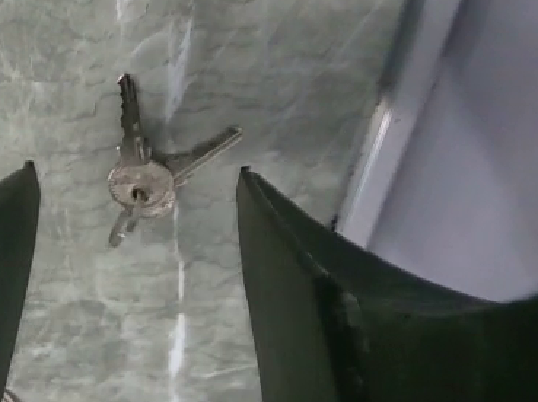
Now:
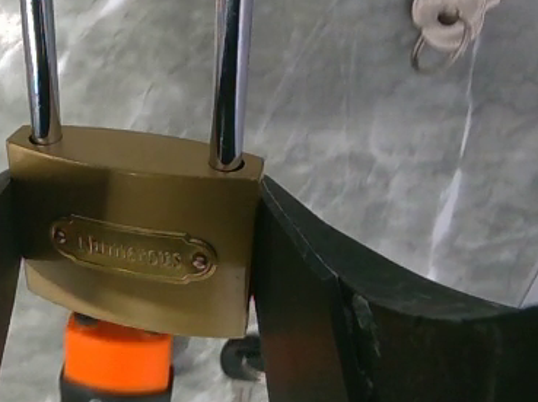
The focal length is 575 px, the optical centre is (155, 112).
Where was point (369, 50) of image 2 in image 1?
[81, 215]
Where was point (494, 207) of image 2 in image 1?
[219, 344]
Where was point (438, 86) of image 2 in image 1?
[148, 246]
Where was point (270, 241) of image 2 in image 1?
on the gripper
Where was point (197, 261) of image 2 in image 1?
out of view
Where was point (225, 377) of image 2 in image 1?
out of view
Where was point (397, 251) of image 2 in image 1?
[140, 381]
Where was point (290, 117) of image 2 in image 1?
hidden
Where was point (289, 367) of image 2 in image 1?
on the gripper
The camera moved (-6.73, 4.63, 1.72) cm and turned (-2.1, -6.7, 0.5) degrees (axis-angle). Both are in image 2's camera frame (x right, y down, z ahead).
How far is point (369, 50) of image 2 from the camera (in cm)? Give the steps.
Match in image 1: (81, 215)
Lens distortion: small
Corrected for the turn = (81, 215) rotated by (2.1, 6.7, -0.5) degrees = (150, 193)
Disparity in x = 150 - 369 = -219 px
Pixels from centre = 150 - 155 = -5 px
Depth = (focal length * move right - pixels from centre * move ahead) / disparity = (575 * (-6.73) - (-5) * 1.72) / (-219) = (-3869.75 - (-8.6)) / (-219) = -3861.15 / (-219) = 17.6 cm
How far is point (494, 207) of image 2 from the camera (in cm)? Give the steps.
Match in image 1: (219, 344)
Lens distortion: small
Corrected for the turn = (219, 344) rotated by (2.1, 6.7, -0.5) degrees = (289, 323)
Disparity in x = 289 - 494 = -205 px
Pixels from centre = 289 - 155 = 134 px
Depth = (focal length * move right - pixels from centre * move ahead) / disparity = (575 * (-6.73) - 134 * 1.72) / (-205) = (-3869.75 - 230.48) / (-205) = -4100.23 / (-205) = 20.0 cm
